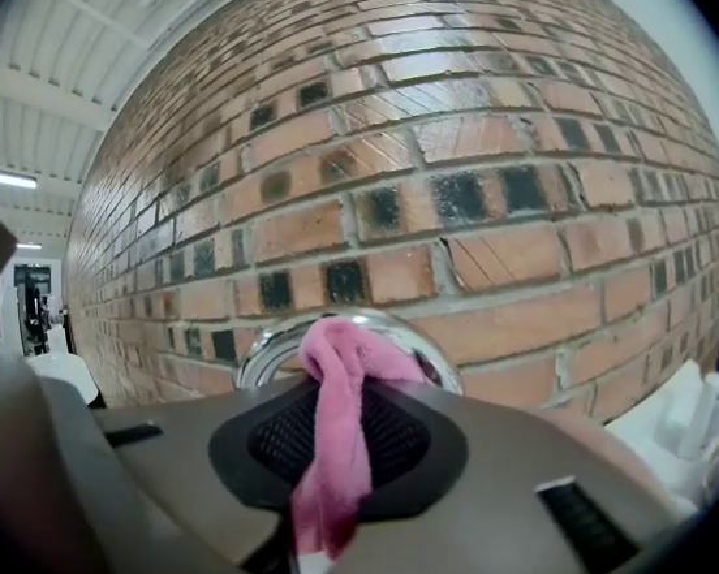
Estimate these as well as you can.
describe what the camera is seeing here A wide-angle wrist view shows a pink cloth in front of a curved chrome piece, with a brick wall behind and a white ceiling at the upper left.
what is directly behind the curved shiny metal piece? A brick wall is behind the curved shiny metal piece.
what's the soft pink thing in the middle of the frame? It looks like a pink cloth.
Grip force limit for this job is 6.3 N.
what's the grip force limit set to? The grip force limit is 6.3 N.
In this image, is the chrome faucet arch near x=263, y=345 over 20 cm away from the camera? no
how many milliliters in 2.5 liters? 2.5 liters is 2500 milliliters.
